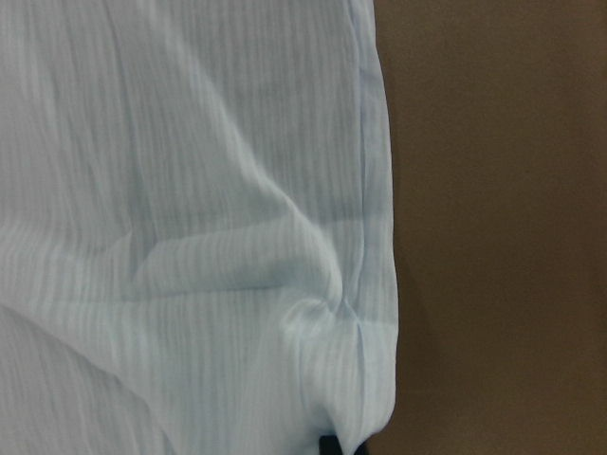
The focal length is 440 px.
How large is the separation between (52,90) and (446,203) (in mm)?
190

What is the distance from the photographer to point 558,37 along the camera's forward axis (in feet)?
0.621

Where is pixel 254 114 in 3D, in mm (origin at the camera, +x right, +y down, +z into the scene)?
(-23, -51, 199)

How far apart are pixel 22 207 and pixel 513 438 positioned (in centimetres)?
24.9

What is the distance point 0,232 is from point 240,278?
0.118 metres

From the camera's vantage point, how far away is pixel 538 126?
19.0cm

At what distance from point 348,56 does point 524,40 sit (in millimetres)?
76

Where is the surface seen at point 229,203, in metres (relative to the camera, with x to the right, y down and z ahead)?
(-0.034, -0.010, 0.200)

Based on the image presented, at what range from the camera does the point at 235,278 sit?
0.650 feet

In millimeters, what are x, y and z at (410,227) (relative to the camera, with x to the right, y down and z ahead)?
(47, 0, 195)

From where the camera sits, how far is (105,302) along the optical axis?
200 millimetres

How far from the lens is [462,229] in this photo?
0.193 m

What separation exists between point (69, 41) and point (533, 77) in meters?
0.213

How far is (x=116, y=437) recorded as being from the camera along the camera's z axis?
0.660ft

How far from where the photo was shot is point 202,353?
0.198 meters

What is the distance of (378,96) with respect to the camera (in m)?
0.194

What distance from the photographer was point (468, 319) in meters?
0.193

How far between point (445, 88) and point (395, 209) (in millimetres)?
58
